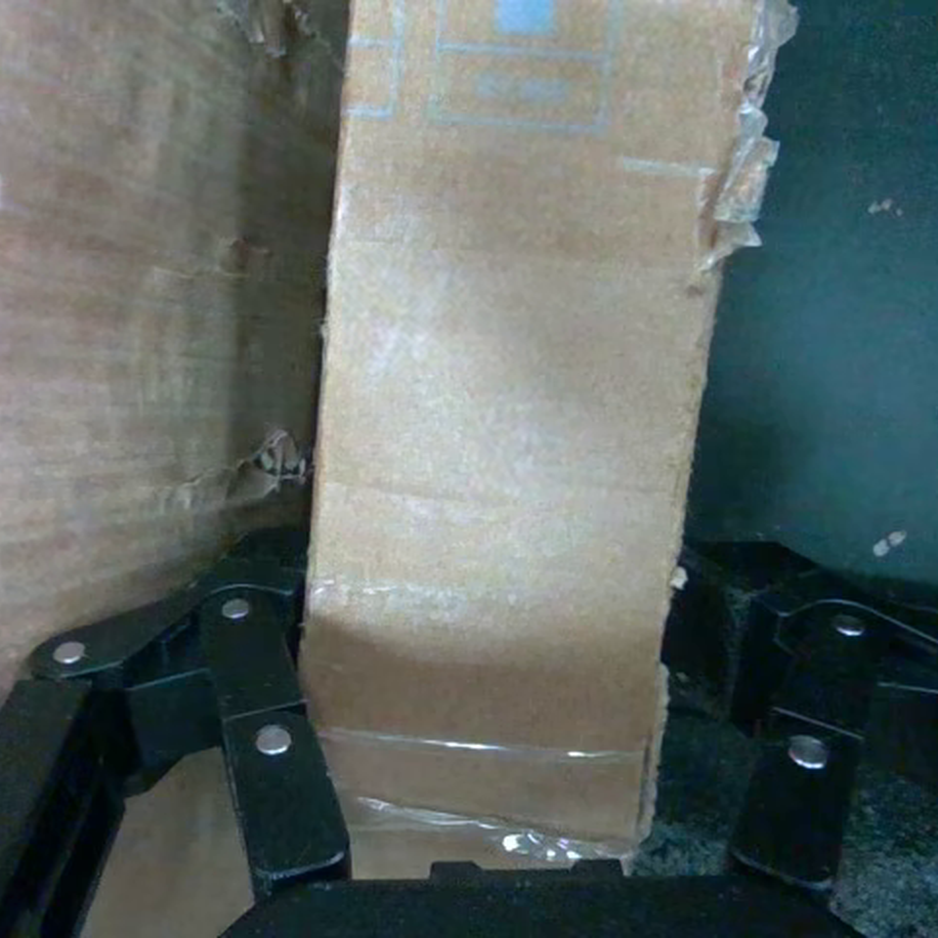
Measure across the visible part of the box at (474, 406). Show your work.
Actual size ≈ 5.3 cm
Edges: (321, 385), (695, 437)
Size in pixels = √((695 − 321)² + (437 − 385)²) = 378 px
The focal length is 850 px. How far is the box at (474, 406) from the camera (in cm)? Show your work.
Distance from the camera = focal length × actual size / size in pixels = 850 × 5.3 / 378 = 11.9 cm
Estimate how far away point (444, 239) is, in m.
0.116
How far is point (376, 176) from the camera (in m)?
0.115
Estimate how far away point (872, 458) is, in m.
0.258
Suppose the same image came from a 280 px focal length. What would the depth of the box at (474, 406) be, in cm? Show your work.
Distance from the camera = focal length × actual size / size in pixels = 280 × 5.3 / 378 = 3.9 cm
